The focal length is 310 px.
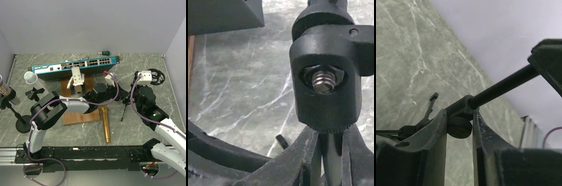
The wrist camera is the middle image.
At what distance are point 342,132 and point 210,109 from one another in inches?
13.14

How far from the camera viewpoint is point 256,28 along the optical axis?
1.596ft

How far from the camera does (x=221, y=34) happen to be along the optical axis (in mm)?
490

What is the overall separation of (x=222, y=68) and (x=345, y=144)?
1.213 ft

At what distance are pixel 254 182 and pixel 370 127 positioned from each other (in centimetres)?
32.3

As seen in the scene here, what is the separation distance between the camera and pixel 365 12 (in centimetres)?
47.1

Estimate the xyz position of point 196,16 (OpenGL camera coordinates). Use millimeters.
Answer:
(-94, 87, -377)

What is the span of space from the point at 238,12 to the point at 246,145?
16.0 centimetres

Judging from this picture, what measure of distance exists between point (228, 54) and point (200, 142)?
0.287 metres

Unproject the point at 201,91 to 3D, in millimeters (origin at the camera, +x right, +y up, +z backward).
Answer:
(-103, 2, -446)

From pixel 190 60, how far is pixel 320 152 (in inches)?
14.68

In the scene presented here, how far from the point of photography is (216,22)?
1.354ft

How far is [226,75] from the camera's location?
45.2 centimetres

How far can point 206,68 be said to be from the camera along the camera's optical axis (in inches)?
18.26

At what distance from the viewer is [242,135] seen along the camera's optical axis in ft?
1.326

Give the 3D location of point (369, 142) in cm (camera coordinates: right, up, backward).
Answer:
(11.0, -6.1, -37.1)

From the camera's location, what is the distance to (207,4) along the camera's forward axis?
0.333m

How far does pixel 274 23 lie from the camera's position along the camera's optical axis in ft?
1.593
